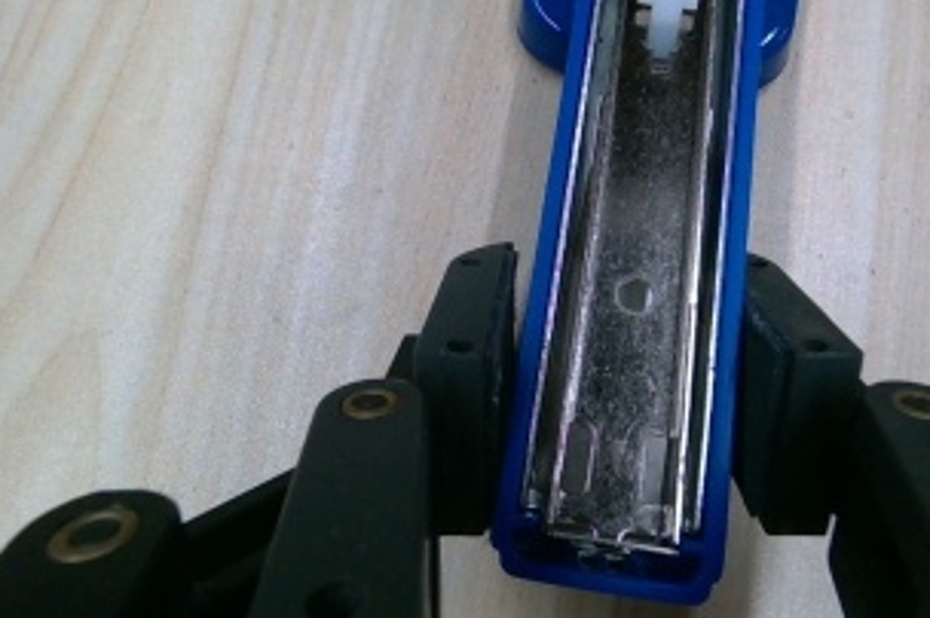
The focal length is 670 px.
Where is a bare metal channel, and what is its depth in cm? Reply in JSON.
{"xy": [622, 405], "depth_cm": 8.2}
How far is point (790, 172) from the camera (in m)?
0.119
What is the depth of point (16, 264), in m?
0.116
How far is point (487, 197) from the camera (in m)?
0.118
